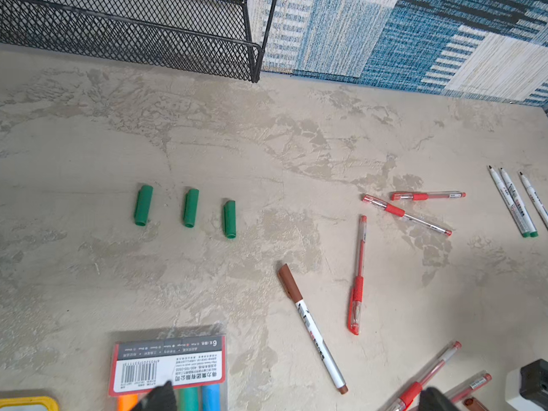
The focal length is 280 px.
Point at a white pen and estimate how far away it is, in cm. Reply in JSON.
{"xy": [526, 182], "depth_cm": 54.0}
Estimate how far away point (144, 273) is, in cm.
28.3
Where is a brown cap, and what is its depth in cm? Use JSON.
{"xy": [284, 274], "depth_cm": 31.7}
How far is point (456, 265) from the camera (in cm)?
41.0
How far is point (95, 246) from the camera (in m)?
0.279
